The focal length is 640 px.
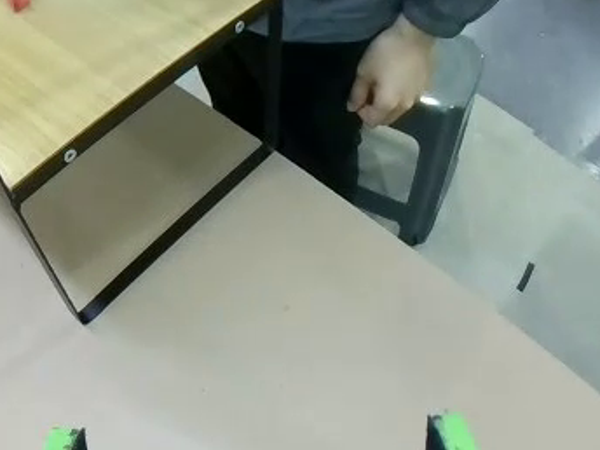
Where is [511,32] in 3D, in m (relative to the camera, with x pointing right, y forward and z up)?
(0.664, 1.847, 0.595)

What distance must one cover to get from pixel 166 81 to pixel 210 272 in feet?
0.52

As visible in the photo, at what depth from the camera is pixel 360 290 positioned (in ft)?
1.45

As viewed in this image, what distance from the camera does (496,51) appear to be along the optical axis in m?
1.80

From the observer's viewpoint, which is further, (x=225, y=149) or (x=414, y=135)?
(x=414, y=135)

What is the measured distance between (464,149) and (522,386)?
1262mm

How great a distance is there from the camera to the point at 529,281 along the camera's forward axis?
1.39 metres

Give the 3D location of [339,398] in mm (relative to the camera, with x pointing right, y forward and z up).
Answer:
(27, 398, -110)

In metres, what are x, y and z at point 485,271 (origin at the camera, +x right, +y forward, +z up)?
(0.422, 1.401, -0.100)

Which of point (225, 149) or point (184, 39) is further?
point (225, 149)

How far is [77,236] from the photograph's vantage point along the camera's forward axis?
1.534 feet

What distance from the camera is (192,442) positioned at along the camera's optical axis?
1.253 ft

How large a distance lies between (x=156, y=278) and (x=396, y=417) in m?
0.20

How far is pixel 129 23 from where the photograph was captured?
35.4 centimetres

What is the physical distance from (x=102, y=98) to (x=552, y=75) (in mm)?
1699

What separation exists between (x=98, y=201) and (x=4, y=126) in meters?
0.18

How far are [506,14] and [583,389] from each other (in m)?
1.75

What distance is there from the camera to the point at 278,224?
1.548 feet

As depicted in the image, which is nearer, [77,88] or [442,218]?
[77,88]

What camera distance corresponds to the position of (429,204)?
54.74 inches

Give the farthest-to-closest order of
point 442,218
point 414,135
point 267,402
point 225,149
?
point 442,218, point 414,135, point 225,149, point 267,402

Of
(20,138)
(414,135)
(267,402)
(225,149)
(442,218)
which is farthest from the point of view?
(442,218)

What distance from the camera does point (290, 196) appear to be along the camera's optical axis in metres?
0.48
